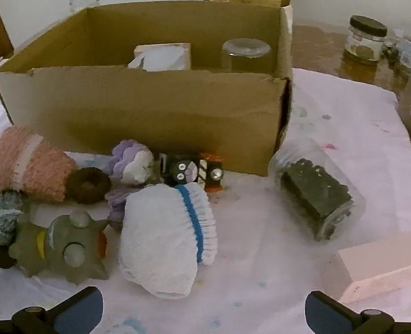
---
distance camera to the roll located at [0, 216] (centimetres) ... 21.3
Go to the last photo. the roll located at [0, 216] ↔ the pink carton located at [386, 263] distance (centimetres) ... 29.2
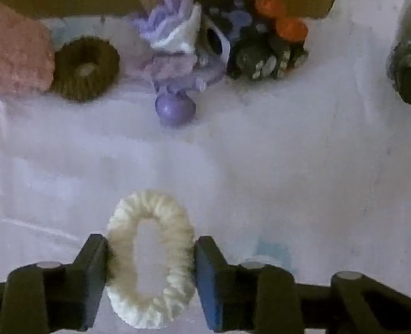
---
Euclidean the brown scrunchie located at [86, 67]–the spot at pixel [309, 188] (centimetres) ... 13.9
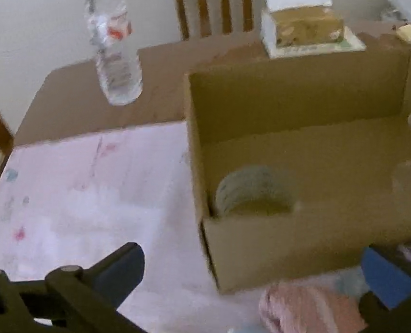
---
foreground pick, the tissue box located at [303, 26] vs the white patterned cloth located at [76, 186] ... white patterned cloth
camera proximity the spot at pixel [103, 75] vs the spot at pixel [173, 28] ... spot at pixel [103, 75]
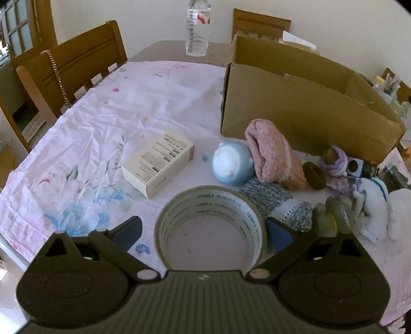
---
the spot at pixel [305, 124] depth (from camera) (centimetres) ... 21.3
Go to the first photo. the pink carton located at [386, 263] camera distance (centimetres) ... 18.3
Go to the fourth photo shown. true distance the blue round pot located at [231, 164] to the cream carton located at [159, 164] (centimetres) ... 7.4
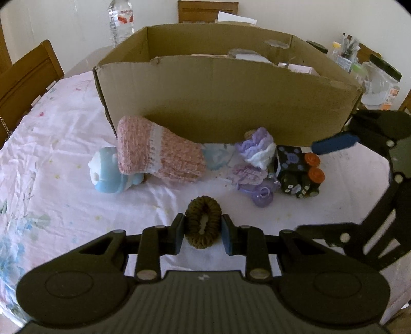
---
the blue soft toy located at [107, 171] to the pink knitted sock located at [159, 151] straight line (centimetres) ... 4.8
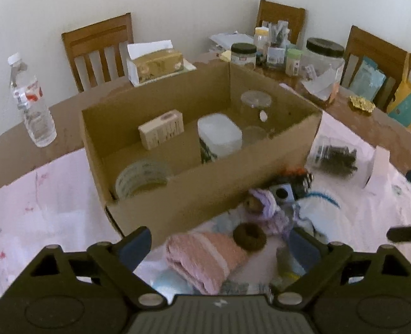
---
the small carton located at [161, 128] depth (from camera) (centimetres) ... 39.4
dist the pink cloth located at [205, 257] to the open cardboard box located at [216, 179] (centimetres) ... 8.0
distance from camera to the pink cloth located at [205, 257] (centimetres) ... 20.8
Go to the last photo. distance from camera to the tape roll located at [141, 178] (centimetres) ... 33.1
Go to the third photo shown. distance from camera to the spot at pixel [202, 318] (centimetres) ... 28.3
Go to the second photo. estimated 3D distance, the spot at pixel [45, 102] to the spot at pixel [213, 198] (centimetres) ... 10.4
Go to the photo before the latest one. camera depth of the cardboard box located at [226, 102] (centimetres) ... 17.4
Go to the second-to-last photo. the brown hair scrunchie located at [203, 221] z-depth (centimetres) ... 16.3
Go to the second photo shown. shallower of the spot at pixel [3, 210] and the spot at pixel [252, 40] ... spot at pixel [3, 210]
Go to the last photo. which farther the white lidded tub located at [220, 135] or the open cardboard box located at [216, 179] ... white lidded tub
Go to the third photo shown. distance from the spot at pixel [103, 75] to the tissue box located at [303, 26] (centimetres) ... 34.5
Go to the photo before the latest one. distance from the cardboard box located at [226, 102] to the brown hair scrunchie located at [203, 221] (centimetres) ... 11.2
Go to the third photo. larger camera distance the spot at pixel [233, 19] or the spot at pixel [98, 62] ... spot at pixel [233, 19]
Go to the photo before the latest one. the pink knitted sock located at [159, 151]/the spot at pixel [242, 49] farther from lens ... spot at pixel [242, 49]
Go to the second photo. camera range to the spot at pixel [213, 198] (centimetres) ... 21.4
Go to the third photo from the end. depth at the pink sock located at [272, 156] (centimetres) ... 16.7
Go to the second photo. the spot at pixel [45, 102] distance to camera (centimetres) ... 22.7
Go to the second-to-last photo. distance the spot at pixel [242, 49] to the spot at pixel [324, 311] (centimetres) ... 31.2
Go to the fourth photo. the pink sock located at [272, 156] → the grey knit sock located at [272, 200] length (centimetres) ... 4.0
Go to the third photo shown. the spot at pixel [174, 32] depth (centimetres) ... 134.7
